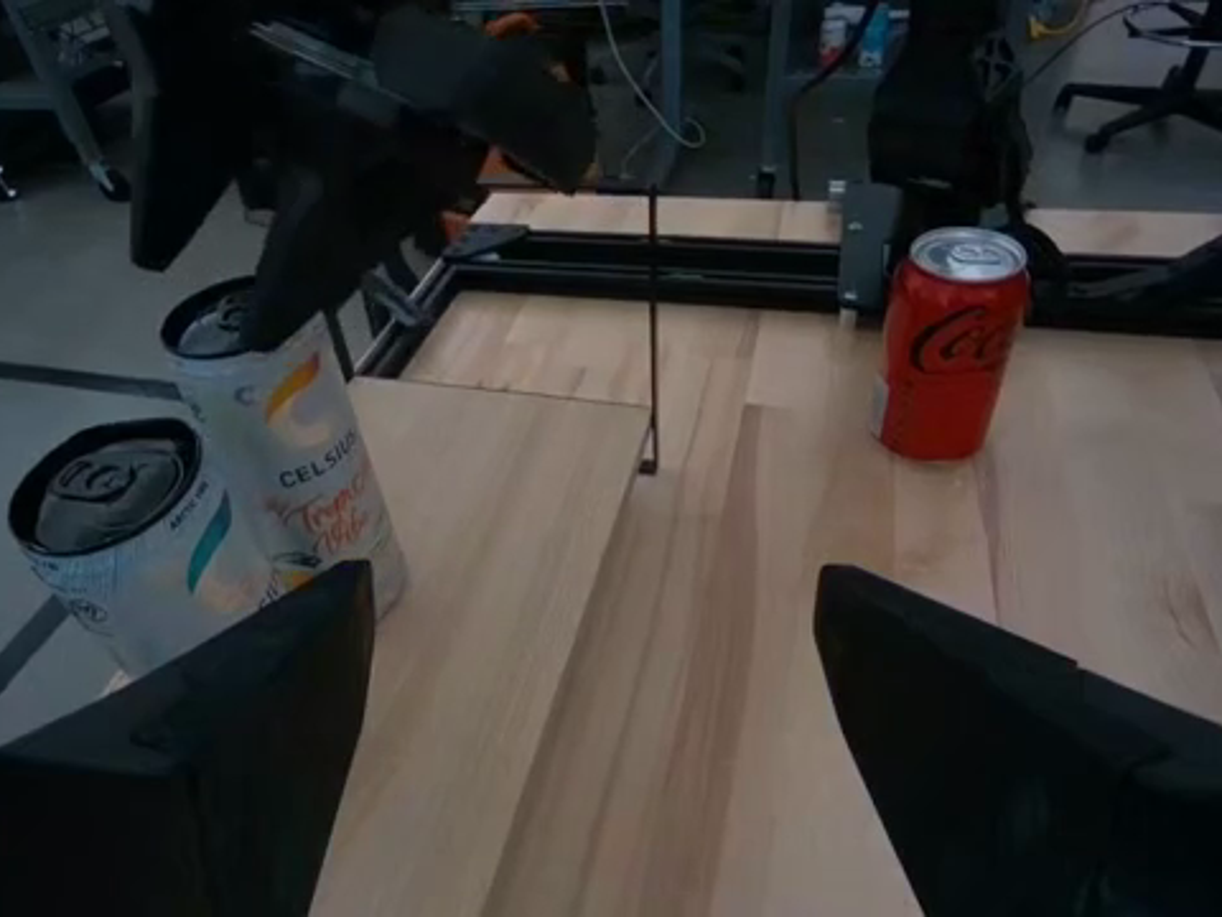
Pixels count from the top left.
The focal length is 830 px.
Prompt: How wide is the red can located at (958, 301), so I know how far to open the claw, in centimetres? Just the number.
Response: 6.3

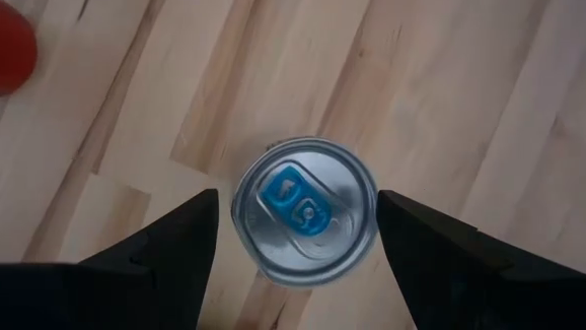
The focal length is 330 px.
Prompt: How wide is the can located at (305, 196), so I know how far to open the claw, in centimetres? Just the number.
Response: 5.5

